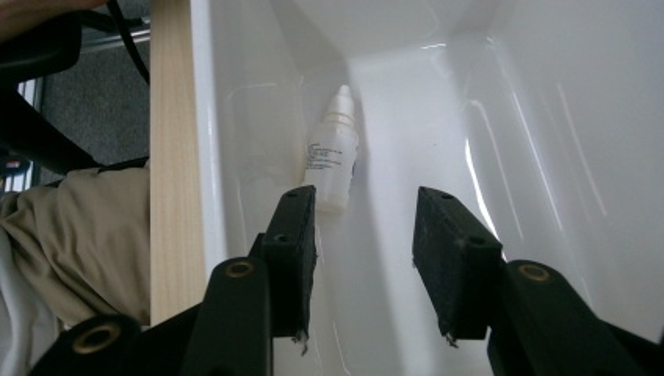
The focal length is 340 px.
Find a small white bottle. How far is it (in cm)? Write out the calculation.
Position in the image: (335, 138)
Opposite edges: (308, 143), (356, 151)
Apparent span = √((356 − 308)² + (151 − 143)²) = 49 px
Real span ≈ 3.0 cm
Depth = focal length × real span ÷ apparent span = 340 × 3.0 ÷ 49 = 20.8 cm
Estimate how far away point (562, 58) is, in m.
0.19
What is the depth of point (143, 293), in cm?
33.4
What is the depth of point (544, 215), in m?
0.21
